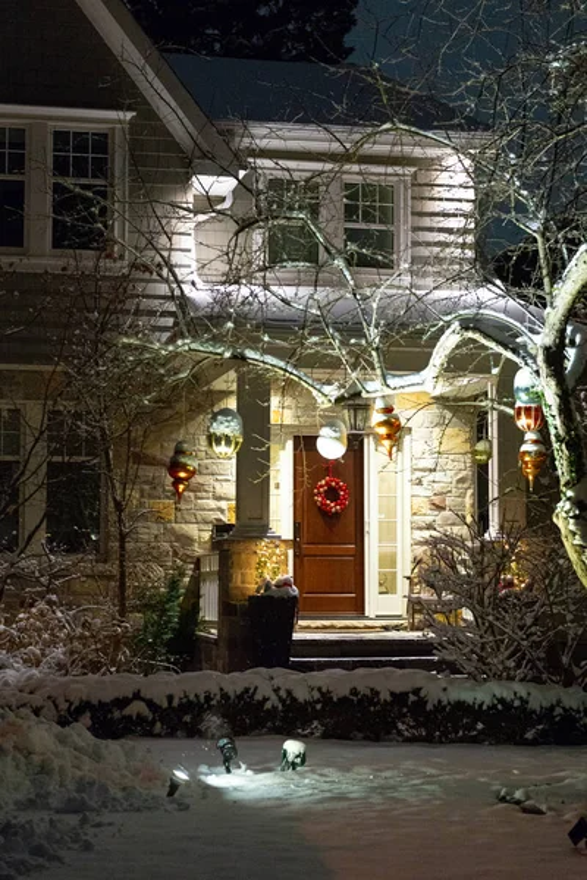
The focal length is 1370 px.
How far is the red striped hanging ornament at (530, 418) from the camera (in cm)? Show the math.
Opposite edges: (514, 418), (543, 418)
True size ~ 26.1 cm
Apparent size = 543 - 514 = 29 px
Distance from the camera = focal length * true size / apparent size = 1370 * 26.1 / 29 = 1233.0 cm
